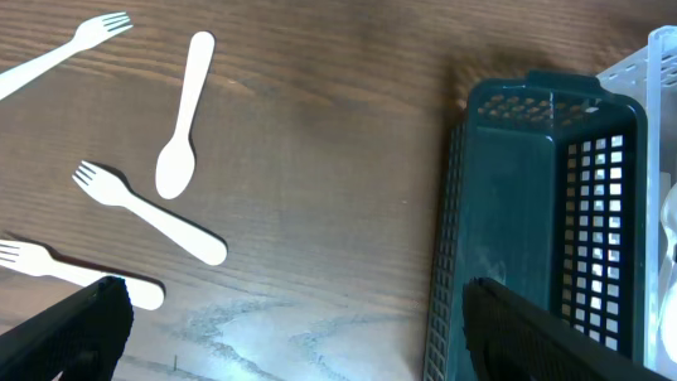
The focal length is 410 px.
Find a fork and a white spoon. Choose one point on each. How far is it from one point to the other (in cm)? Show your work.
Fork: at (106, 25), depth ≈ 39.8 cm
White spoon: at (177, 158), depth ≈ 37.8 cm
Offset in the image plane ≈ 14.9 cm
Depth offset = 39.8 - 37.8 = 2.0 cm
Straight-line distance = √(offset in the image plane² + depth offset²) = √(14.9² + 2.0²) = 15.0 cm
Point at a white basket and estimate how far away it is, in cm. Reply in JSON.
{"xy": [649, 77], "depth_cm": 30.1}
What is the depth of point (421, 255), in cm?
36.6
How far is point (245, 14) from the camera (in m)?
0.40
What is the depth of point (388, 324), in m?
0.36
